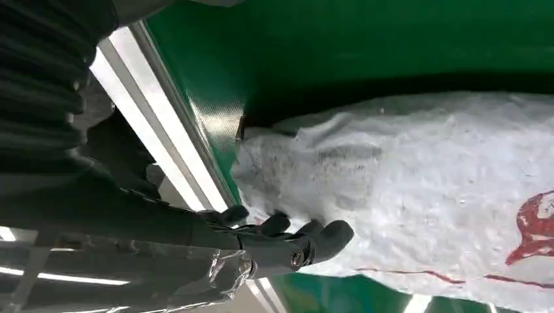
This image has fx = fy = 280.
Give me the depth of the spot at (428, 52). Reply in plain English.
Depth: 22.5 centimeters.
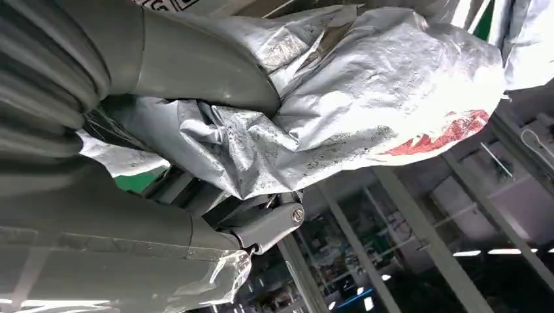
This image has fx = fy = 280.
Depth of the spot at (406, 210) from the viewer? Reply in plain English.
I'd say 303.1 centimeters.
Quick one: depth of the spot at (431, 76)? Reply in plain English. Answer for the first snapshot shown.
Somewhere near 24.0 centimeters.
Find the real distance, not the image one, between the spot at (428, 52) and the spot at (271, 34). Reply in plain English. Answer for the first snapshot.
Close to 12.7 centimeters.
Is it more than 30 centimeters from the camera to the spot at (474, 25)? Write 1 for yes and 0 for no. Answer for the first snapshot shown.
0
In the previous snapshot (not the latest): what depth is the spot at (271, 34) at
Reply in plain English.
23.5 centimeters or so.
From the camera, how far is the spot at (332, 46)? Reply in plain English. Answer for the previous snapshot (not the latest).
The camera is 23.4 centimeters from the spot at (332, 46).
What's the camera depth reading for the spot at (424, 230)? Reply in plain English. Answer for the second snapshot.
I'd estimate 292.1 centimeters.
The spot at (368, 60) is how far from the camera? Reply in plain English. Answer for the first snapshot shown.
Approximately 23.8 centimeters.
